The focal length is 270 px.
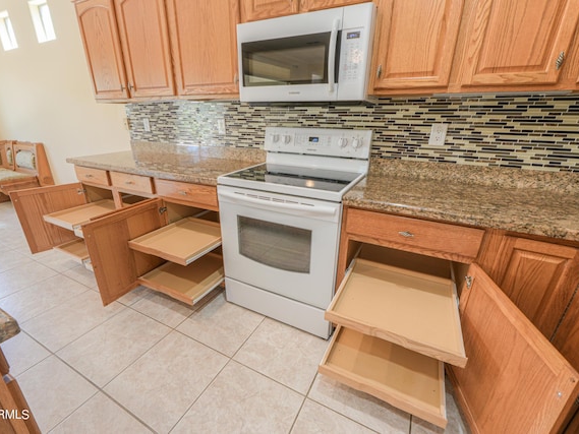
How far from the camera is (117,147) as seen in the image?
2753 mm

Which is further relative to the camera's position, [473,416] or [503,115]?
[503,115]

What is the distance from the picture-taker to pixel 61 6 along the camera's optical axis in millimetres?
2620

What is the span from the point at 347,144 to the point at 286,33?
2.24 feet

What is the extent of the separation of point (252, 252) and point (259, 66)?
107cm

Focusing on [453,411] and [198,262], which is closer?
[453,411]

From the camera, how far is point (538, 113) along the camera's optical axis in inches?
50.5

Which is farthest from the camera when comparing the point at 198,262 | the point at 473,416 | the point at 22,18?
the point at 22,18

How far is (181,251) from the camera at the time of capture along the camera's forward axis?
5.10 feet

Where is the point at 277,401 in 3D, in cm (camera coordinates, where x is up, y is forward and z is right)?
(-85, 122, -6)

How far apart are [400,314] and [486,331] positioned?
0.29 m

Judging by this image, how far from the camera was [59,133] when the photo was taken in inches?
130

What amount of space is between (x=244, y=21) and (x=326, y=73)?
612 millimetres

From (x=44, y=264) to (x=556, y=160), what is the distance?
363cm

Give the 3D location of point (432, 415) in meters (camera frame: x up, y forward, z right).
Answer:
(-0.71, 0.96, 0.51)

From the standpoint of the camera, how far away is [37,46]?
302 centimetres

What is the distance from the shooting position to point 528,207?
1.10 m

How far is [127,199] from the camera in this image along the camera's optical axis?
215 centimetres

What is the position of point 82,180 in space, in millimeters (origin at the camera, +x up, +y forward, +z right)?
(309, 2187, -1746)

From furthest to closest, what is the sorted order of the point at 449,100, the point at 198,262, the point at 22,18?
the point at 22,18 → the point at 198,262 → the point at 449,100

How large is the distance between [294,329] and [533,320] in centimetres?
111

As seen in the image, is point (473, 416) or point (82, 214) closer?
point (473, 416)

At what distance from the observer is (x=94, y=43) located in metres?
2.00
